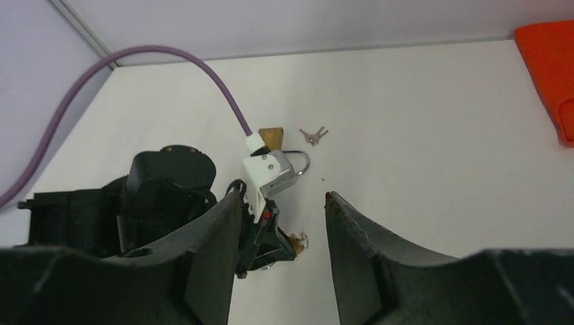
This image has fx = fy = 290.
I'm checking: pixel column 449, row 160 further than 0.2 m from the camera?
Yes.

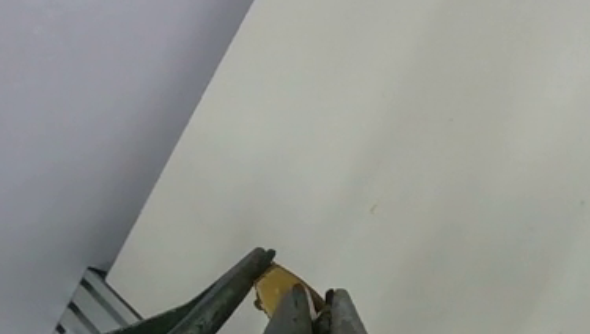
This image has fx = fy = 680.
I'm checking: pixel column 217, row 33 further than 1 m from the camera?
No.

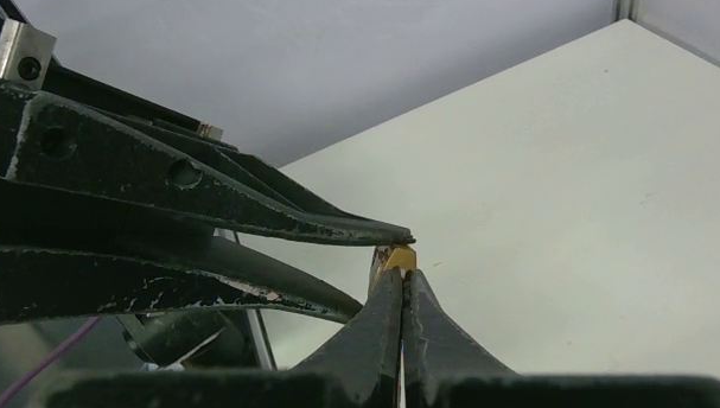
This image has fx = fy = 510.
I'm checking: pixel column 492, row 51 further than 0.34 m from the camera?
Yes.

